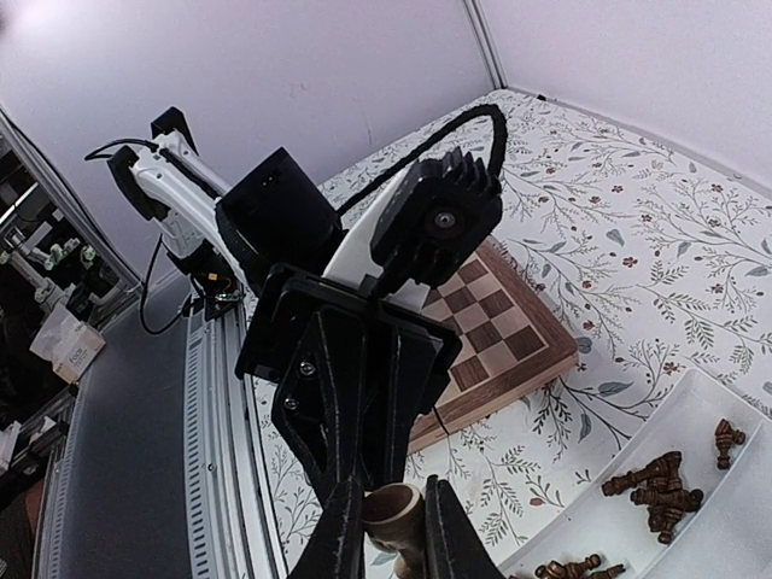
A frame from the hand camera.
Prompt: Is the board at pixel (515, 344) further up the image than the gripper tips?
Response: Yep

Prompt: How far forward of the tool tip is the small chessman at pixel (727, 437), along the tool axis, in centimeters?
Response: About 9.7 cm

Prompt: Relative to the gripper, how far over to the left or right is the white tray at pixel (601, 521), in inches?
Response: Right by 6.4 in

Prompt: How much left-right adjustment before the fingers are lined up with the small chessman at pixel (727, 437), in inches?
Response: Right by 10.6 in

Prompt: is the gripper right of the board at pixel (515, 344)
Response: Nope

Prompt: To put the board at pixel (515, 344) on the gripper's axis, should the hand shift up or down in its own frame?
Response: Down

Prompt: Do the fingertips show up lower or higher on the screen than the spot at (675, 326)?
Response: Lower

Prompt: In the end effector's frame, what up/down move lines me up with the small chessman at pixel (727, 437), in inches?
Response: Down by 4.7 in

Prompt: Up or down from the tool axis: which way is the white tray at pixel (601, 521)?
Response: Down

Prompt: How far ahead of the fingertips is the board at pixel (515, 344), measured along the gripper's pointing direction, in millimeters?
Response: About 254 mm

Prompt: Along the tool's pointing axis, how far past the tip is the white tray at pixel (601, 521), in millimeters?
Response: About 88 mm

